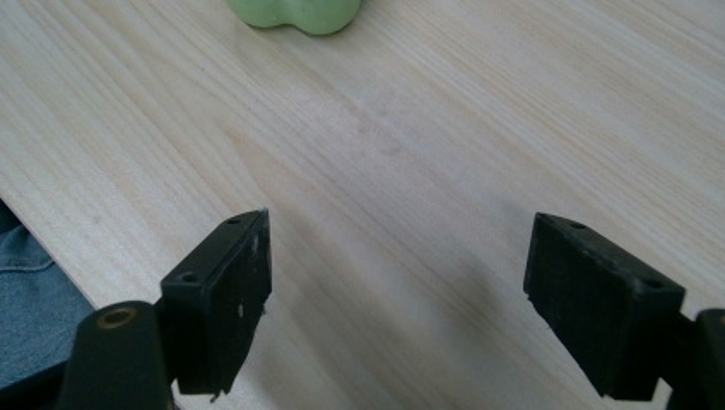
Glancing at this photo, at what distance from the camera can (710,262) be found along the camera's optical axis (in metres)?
0.123

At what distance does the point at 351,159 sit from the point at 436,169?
1.18 inches

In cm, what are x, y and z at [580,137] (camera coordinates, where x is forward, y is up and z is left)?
(13.5, 2.4, -8.0)

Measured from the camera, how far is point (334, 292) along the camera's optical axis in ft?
0.385

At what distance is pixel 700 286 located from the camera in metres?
0.120

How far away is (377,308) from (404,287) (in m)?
0.011

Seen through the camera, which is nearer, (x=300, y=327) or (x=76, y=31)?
(x=300, y=327)

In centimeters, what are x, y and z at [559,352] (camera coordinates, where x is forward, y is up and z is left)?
(11.3, -4.6, -6.1)

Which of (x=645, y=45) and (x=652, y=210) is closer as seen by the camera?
(x=652, y=210)

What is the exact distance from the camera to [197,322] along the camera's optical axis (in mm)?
63

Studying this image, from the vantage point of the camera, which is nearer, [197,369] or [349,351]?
[197,369]

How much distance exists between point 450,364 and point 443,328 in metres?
0.010

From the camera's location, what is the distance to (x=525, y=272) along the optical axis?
4.57 inches

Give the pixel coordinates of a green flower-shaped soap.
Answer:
(294, 16)

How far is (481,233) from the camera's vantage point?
0.124m

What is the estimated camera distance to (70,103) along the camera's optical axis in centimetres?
13.5

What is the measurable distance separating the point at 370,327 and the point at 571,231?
63mm

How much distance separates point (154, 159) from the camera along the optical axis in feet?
0.423
